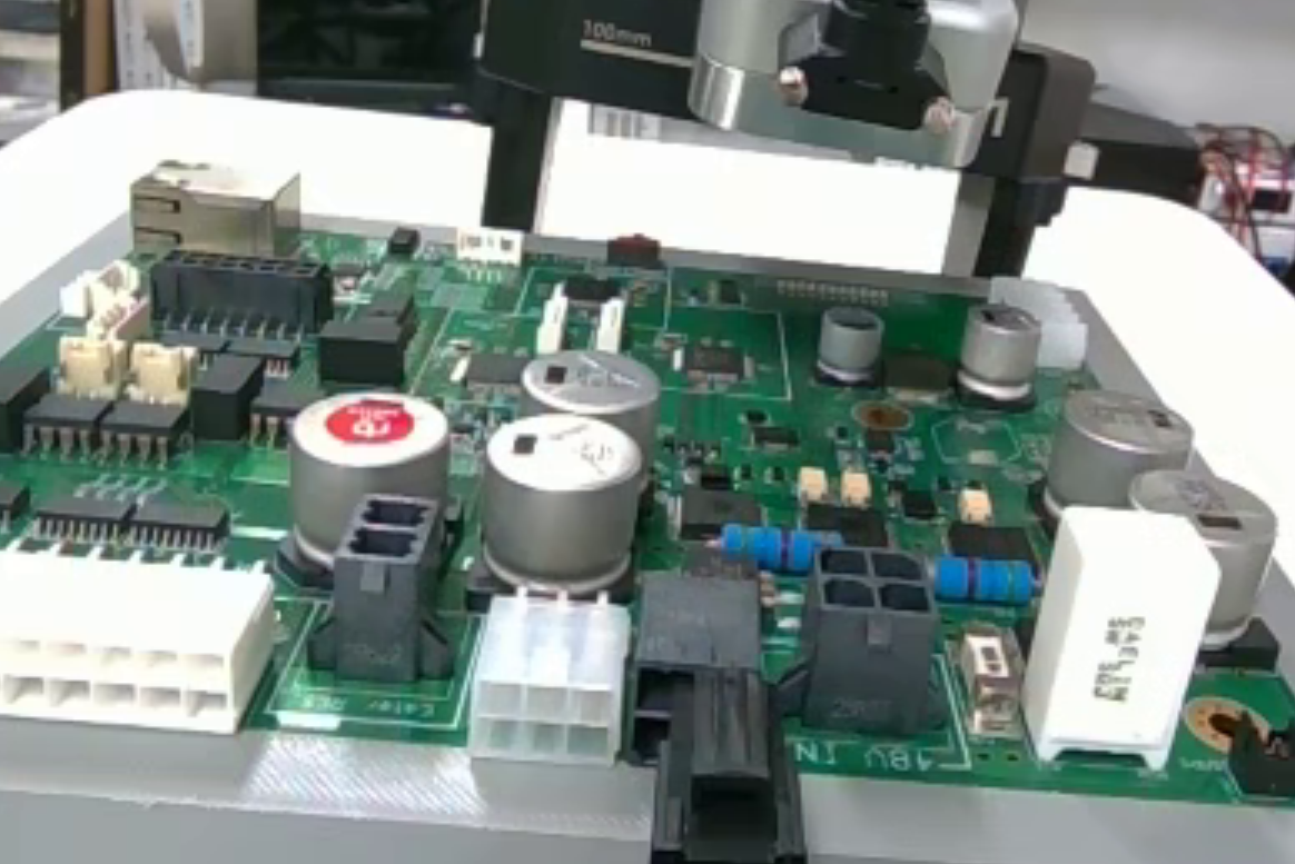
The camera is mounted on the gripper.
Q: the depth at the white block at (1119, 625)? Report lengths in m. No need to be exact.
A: 0.13 m or so.
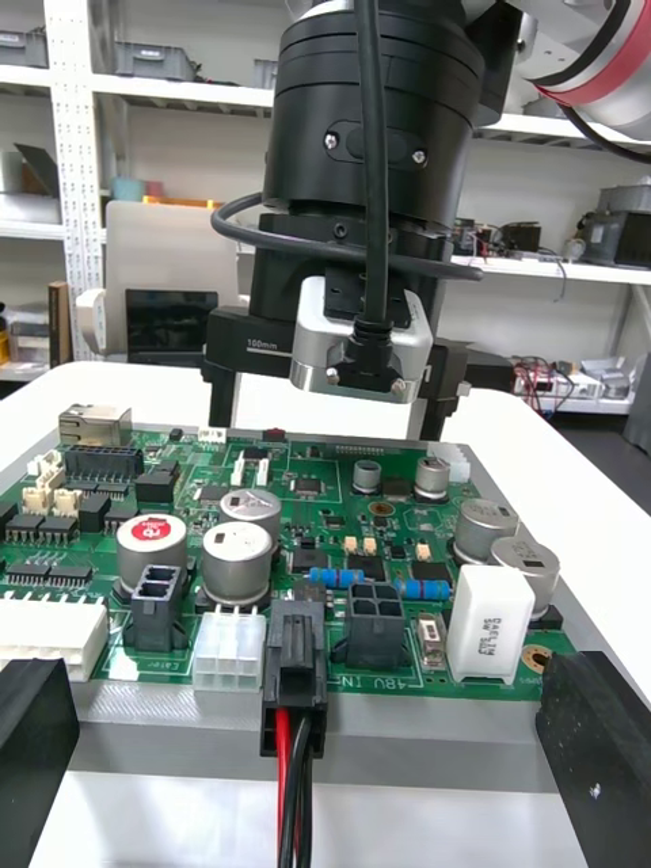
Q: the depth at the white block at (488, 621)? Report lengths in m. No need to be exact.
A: 0.12 m or so.
